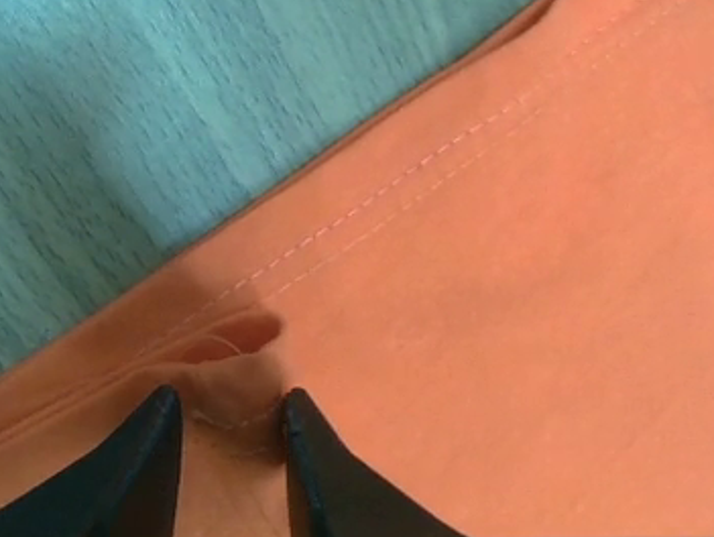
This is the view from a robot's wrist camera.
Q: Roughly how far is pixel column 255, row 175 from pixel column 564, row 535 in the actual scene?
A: 11.9 cm.
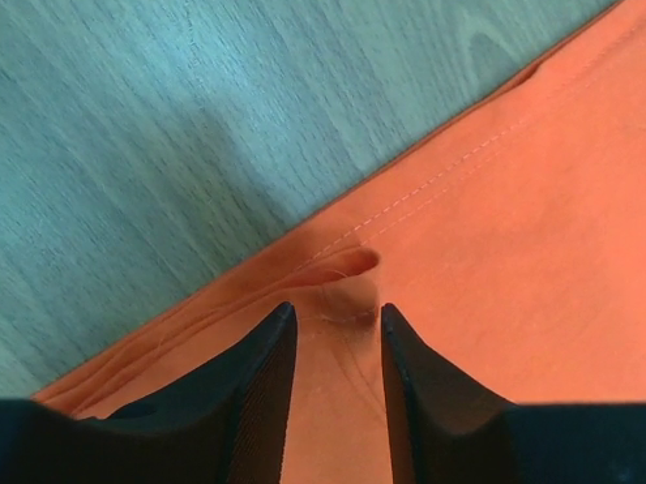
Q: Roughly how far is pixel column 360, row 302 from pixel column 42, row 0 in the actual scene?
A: 12.4 cm.
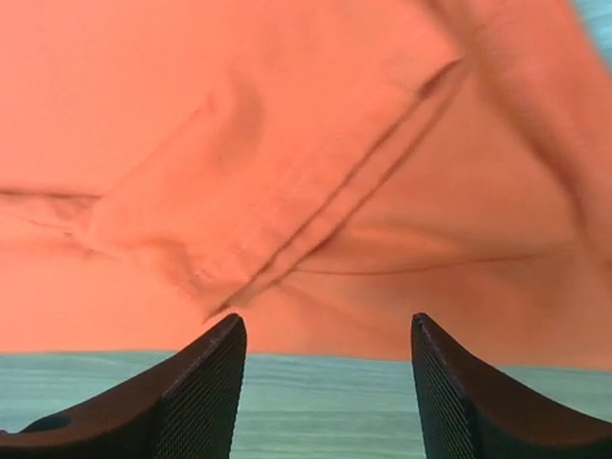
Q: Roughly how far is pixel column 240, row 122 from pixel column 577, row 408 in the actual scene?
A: 16.9 cm.
